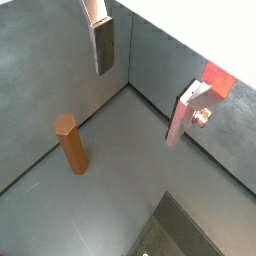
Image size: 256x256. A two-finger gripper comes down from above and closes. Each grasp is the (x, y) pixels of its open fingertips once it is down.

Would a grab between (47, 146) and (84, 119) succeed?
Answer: Yes

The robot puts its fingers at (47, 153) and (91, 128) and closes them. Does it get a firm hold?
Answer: Yes

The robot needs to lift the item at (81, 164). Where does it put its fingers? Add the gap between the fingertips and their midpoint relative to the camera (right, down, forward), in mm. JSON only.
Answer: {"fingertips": [[54, 149], [85, 130]], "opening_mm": 52, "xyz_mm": [-88, 13, 251]}

